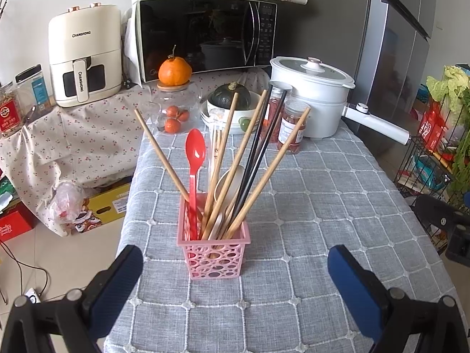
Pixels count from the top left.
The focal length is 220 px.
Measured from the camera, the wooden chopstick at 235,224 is 243 millimeters away.
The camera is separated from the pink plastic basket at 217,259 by 250 millimeters.
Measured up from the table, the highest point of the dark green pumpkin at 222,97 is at 114 millimeters.
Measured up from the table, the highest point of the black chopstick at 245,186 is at 156 millimeters.
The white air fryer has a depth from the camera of 391 millimeters.
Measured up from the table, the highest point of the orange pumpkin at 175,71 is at 191 millimeters.
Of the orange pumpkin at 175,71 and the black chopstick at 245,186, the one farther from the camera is the orange pumpkin.
